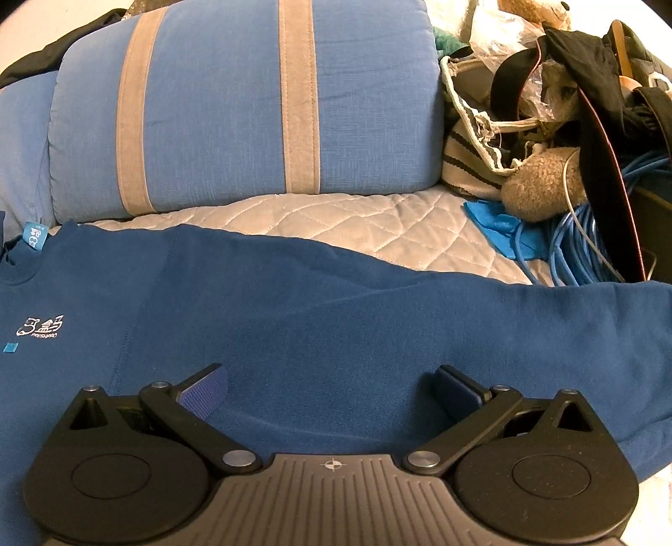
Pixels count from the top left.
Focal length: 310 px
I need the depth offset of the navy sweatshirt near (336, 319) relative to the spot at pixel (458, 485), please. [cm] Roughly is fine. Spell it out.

Thirteen centimetres.

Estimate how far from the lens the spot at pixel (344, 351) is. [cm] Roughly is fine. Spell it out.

Sixteen centimetres.

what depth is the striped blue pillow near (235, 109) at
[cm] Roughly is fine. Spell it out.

Thirty-one centimetres.

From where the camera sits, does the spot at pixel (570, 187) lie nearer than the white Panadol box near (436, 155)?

Not in frame.

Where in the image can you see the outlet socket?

Not in this picture.

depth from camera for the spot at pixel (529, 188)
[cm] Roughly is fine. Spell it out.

Twenty-seven centimetres.

